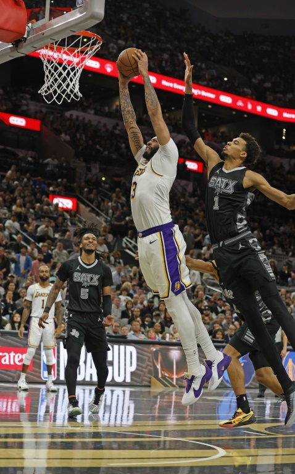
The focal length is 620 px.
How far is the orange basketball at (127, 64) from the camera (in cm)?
676.2
